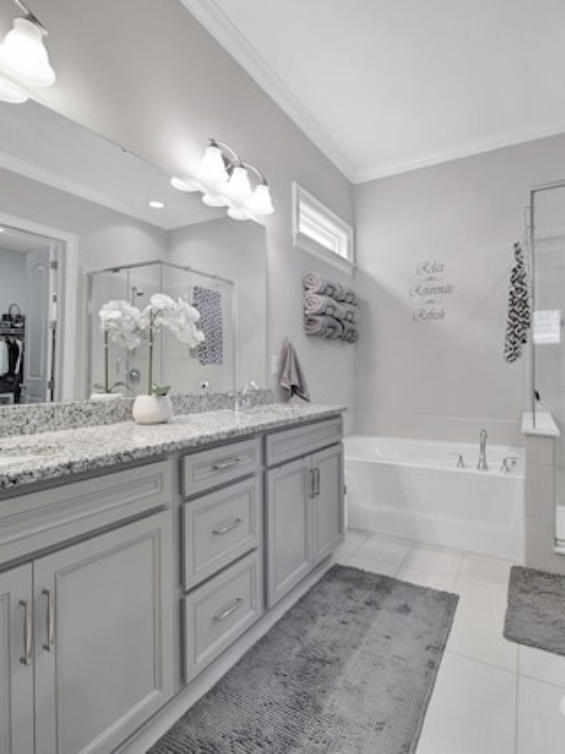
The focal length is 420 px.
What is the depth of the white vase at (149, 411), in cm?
165.4
